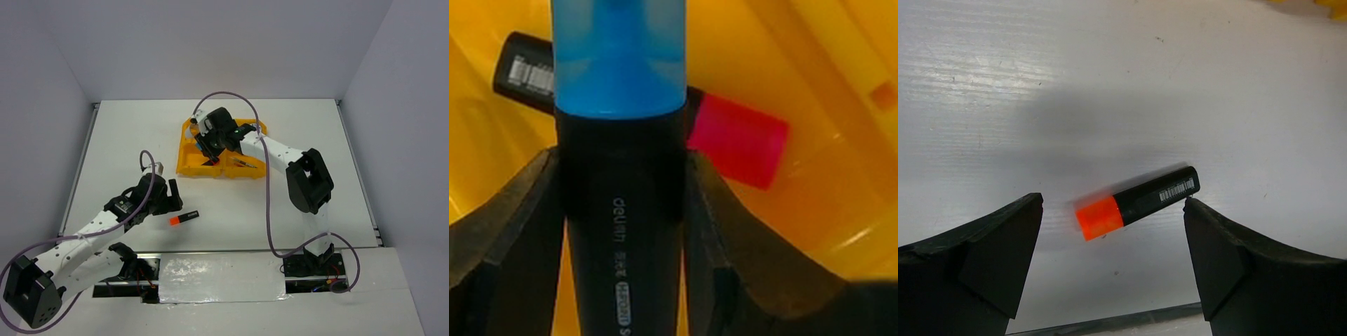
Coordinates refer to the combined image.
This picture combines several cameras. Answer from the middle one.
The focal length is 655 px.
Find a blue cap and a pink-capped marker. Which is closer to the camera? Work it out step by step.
Blue cap: pixel (617, 29), depth ≈ 11.9 cm
Pink-capped marker: pixel (735, 140), depth ≈ 22.4 cm
Depths: 11.9 < 22.4
Closer to the camera: blue cap
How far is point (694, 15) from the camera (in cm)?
23.7
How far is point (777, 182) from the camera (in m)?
0.237
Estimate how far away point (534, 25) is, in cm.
24.0
